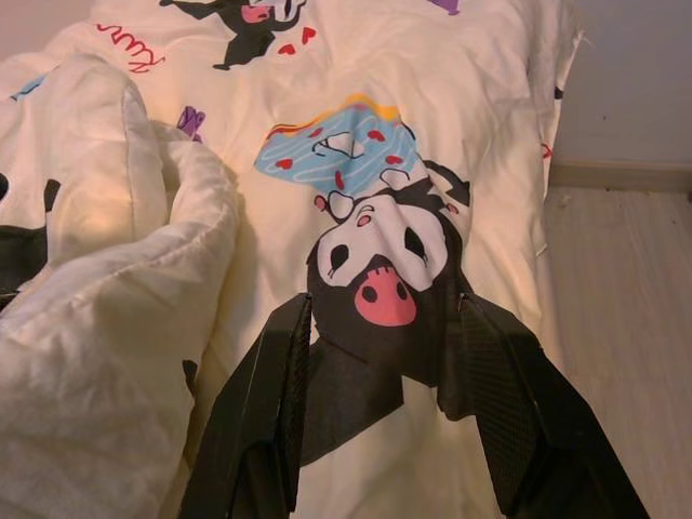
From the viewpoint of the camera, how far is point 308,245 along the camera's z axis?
29.6 centimetres

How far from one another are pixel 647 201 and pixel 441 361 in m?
0.962

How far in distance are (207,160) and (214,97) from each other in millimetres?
146

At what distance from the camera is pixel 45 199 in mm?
261

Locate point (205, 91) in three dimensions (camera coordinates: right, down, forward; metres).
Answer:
(-0.144, -0.169, 0.455)

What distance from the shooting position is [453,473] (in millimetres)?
212

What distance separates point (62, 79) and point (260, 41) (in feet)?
0.826

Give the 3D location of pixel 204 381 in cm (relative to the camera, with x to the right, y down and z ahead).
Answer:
(-7.7, 6.9, 24.0)

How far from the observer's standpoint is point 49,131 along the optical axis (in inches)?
11.39

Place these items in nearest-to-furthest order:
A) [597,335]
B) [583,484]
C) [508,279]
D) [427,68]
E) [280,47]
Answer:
[583,484], [508,279], [427,68], [280,47], [597,335]

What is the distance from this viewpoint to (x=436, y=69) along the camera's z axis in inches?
15.82

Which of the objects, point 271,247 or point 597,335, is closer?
point 271,247

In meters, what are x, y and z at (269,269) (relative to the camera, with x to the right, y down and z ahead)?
(-0.049, 0.010, 0.284)

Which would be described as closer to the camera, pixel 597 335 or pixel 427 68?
pixel 427 68

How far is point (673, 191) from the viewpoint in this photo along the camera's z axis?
3.134 feet

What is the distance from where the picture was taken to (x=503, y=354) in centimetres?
8.4

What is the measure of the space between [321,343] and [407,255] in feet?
0.262

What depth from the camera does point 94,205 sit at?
0.791 feet

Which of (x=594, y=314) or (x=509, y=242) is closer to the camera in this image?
(x=509, y=242)

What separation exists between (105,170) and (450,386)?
0.229 meters

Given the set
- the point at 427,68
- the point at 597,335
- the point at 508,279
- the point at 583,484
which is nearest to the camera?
the point at 583,484

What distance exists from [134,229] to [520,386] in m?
0.226

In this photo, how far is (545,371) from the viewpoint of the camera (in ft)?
0.261
